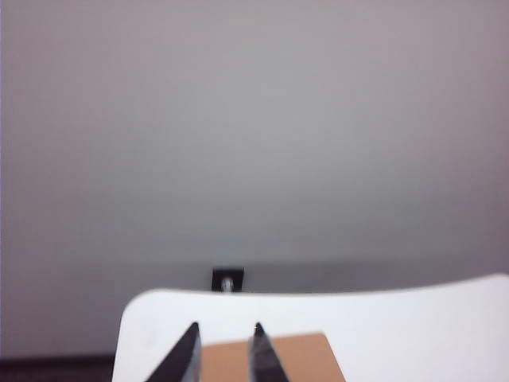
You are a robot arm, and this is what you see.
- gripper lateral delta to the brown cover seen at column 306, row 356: right by 0.068 meters
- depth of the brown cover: 0.487 meters
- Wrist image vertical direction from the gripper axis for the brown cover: down
